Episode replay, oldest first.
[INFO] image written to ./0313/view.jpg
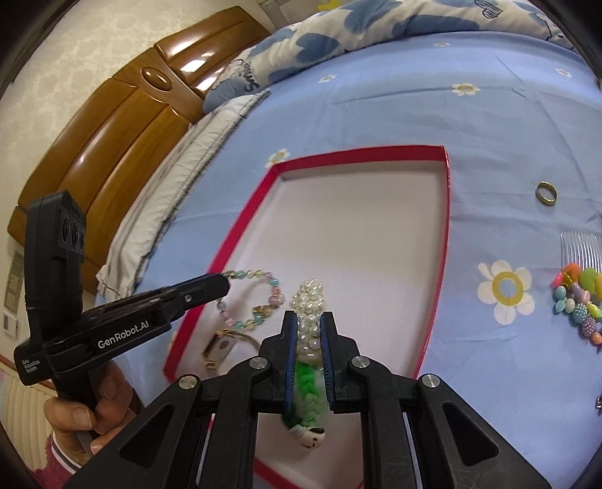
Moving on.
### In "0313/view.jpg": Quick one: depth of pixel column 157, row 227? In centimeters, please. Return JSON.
{"estimate_cm": 45.6}

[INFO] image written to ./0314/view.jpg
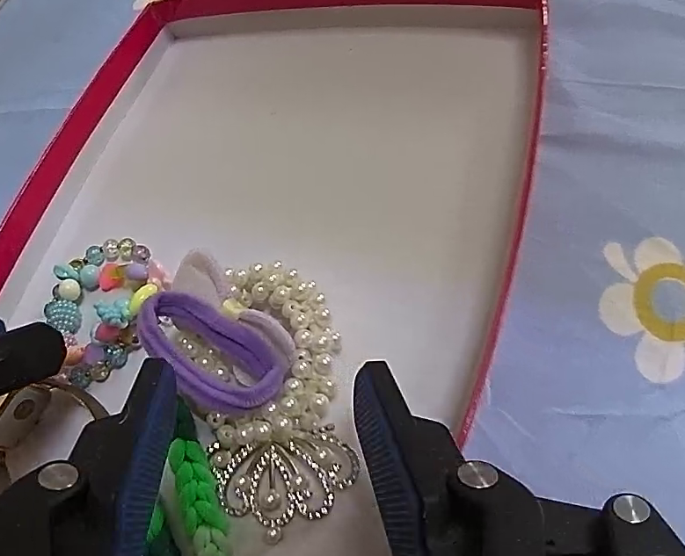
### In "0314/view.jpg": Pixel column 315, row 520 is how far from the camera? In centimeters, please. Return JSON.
{"estimate_cm": 14.9}

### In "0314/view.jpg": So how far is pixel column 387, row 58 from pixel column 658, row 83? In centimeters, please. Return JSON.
{"estimate_cm": 11.6}

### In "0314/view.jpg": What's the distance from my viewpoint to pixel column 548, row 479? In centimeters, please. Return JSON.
{"estimate_cm": 13.7}

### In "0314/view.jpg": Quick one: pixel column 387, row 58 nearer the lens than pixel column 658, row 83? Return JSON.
{"estimate": false}

